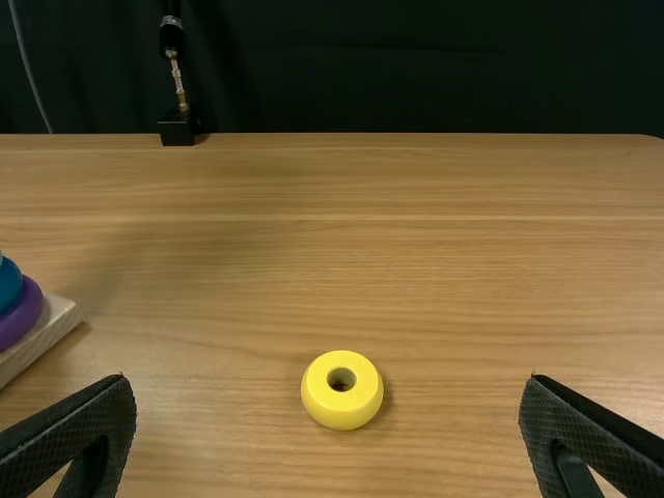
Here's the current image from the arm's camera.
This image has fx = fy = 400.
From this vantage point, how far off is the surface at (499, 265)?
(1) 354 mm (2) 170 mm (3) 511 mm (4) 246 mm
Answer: 1
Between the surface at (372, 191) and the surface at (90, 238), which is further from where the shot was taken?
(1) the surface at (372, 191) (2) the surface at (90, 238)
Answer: 1
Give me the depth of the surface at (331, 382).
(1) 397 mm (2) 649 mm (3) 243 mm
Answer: 3
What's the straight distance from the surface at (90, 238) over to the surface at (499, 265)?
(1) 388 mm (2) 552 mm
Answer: 1
